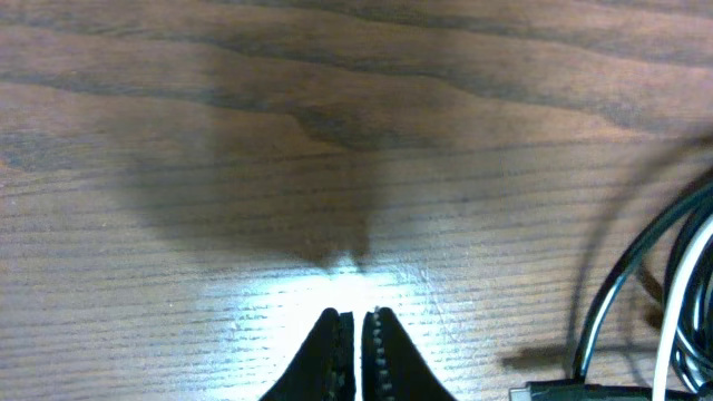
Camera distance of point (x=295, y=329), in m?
0.117 m
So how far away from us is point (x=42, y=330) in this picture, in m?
0.109 m
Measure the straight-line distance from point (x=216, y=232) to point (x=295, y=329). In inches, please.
1.6 in
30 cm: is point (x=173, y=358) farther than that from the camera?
no
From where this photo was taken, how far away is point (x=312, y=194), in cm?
10.8 cm
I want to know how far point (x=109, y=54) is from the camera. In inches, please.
3.7 in
